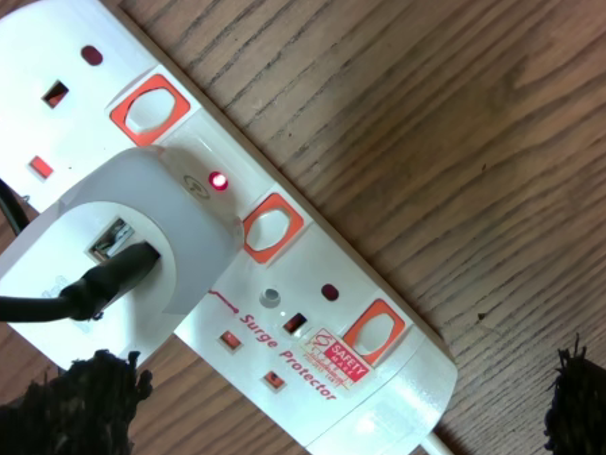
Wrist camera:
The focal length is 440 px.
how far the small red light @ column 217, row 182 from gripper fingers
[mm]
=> ~83 millimeters
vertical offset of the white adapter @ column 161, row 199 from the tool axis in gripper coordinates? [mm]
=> 28 millimeters up
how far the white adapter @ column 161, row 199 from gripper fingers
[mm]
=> ~67 millimeters
